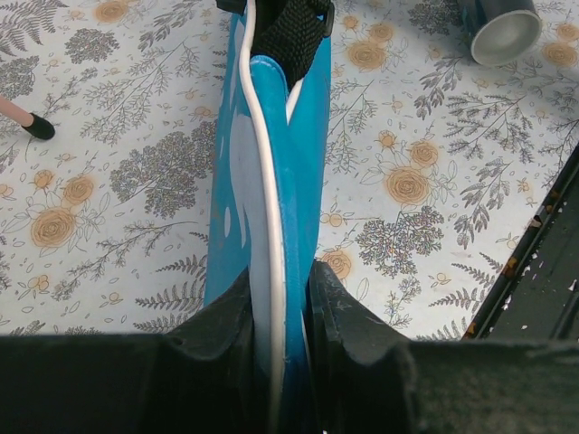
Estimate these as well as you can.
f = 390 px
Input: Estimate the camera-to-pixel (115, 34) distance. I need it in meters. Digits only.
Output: 0.458
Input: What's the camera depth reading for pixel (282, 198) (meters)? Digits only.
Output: 0.097
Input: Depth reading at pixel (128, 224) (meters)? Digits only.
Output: 0.351
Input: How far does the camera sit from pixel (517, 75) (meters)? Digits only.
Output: 0.421
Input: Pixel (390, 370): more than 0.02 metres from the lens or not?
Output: yes
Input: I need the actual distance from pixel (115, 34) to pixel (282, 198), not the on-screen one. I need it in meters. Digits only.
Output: 0.464
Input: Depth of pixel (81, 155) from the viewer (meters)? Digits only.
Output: 0.385
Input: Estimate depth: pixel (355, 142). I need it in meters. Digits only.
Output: 0.386
